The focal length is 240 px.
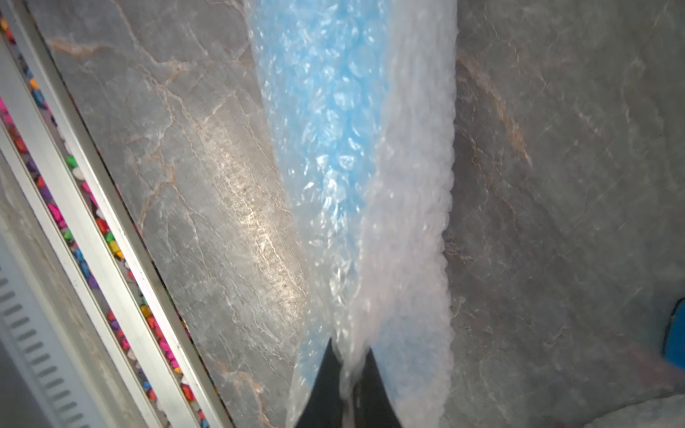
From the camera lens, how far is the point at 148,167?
18.5cm

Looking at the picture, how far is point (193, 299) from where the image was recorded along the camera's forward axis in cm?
19.3

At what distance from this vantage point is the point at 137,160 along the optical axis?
18.4 cm

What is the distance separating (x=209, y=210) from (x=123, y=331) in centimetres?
12.4

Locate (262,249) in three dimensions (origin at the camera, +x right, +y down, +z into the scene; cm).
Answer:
(-6.5, 3.0, 19.0)

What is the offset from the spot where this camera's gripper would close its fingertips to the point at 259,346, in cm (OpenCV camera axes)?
(-7.0, 5.6, 10.2)

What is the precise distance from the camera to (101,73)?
179 millimetres

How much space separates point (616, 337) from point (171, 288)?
36.8 centimetres

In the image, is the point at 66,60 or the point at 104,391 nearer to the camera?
the point at 66,60

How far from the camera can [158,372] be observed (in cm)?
20.4

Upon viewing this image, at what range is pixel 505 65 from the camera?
18.0 cm

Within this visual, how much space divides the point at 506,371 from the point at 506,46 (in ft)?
0.792

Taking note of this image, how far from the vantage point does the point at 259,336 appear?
0.196 meters

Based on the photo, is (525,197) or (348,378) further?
(525,197)

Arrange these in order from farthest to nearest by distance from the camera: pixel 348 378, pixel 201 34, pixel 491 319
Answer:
pixel 491 319 → pixel 201 34 → pixel 348 378

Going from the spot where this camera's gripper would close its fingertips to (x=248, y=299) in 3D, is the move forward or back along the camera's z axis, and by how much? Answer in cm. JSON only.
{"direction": "forward", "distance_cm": 9.8}

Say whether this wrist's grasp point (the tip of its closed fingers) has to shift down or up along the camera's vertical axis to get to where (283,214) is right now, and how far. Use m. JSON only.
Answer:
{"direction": "up", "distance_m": 0.046}

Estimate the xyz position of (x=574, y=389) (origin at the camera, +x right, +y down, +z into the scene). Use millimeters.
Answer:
(196, 144, 203)

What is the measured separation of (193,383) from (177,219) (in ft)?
0.429

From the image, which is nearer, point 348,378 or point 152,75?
point 348,378

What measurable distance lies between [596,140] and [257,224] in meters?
0.269

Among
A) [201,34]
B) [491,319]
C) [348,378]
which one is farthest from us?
[491,319]

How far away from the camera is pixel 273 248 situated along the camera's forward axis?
190mm

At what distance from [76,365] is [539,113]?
418 millimetres

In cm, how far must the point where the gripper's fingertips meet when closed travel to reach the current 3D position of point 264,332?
12.8

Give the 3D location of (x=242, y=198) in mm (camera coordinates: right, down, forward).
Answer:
(-79, -7, 187)

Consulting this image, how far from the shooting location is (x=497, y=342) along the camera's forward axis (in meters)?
0.199
